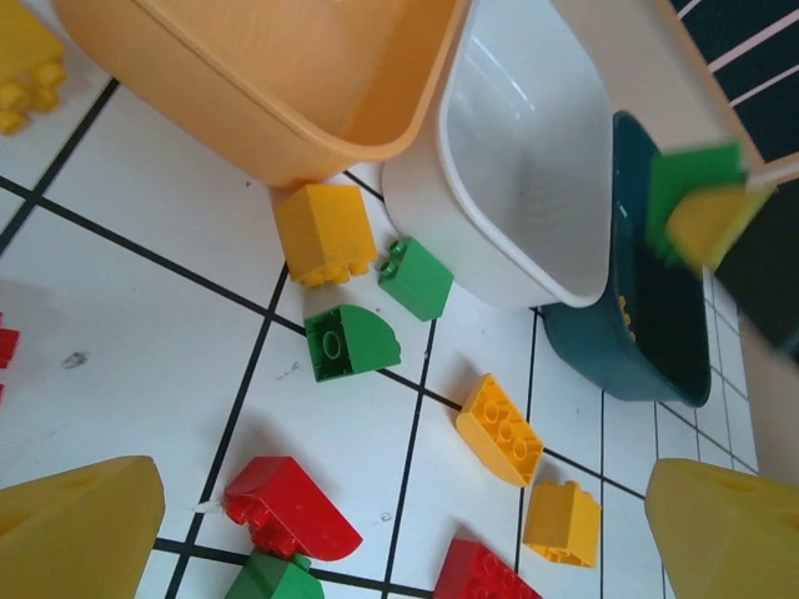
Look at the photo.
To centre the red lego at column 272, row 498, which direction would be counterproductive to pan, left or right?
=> Right.
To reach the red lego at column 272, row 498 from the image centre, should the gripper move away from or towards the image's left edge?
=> Towards.
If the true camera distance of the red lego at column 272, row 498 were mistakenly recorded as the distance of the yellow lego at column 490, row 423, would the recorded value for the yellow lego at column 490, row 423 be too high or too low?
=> Too low.
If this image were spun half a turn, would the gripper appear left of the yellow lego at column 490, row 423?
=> No.
